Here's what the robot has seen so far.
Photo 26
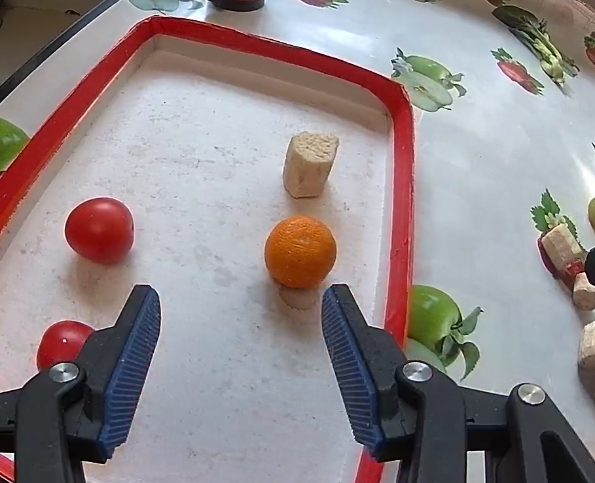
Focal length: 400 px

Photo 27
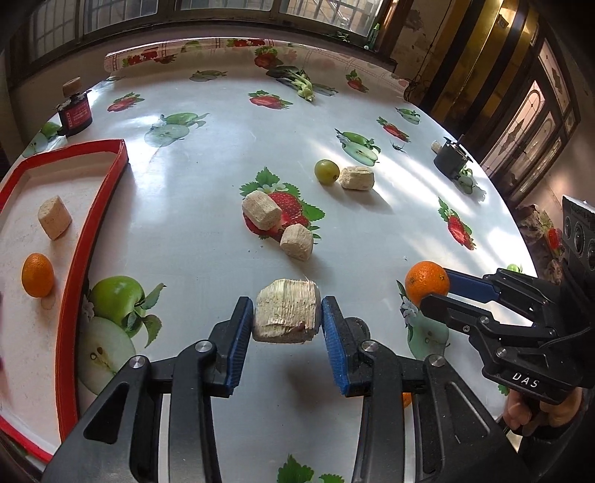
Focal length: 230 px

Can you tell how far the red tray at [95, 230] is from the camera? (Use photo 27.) 5.5 inches
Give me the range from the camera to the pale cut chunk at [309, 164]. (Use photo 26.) 8.3 inches
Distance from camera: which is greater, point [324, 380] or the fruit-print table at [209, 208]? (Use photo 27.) the fruit-print table at [209, 208]
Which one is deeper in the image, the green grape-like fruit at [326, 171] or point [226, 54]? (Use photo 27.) point [226, 54]
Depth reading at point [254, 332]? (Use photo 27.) 4.3 inches
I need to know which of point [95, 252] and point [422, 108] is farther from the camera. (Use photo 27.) point [422, 108]
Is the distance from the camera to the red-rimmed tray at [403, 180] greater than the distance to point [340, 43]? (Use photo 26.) no
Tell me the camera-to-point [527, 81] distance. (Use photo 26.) 16.0 inches
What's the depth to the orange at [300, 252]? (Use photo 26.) 7.2 inches
